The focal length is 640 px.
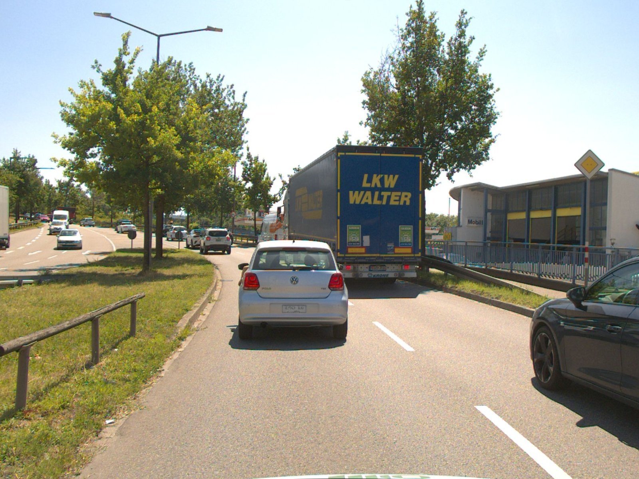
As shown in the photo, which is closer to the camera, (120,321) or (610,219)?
(120,321)

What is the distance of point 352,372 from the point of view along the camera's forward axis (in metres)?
7.50

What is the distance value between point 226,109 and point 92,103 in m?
12.5

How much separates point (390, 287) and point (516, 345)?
33.1 feet

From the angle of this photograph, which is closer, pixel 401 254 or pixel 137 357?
pixel 137 357

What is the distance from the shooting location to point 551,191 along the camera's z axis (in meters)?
41.6

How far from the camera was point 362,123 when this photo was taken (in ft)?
85.1

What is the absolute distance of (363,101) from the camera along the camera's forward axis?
85.7 ft

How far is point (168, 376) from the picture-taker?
284 inches

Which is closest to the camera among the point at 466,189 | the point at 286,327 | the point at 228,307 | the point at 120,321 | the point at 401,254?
the point at 286,327

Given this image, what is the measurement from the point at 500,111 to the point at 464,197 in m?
26.9

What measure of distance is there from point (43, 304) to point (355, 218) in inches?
337

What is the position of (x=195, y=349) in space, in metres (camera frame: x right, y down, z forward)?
(-1.70, 1.44, 8.93)

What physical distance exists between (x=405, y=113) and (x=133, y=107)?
32.6 ft

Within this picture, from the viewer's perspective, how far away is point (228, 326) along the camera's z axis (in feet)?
36.9

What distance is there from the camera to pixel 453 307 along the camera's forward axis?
47.0 feet

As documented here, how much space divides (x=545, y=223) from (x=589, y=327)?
46.5 meters

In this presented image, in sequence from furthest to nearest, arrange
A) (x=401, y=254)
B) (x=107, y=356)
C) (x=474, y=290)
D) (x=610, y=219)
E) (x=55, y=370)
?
1. (x=610, y=219)
2. (x=401, y=254)
3. (x=474, y=290)
4. (x=107, y=356)
5. (x=55, y=370)

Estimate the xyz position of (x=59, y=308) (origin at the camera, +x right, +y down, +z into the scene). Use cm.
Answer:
(-500, 126, 1261)

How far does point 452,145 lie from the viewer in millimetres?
23644

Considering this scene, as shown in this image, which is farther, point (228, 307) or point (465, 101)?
point (465, 101)

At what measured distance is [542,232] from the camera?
1955 inches

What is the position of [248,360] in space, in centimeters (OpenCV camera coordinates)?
(-89, 144, 811)
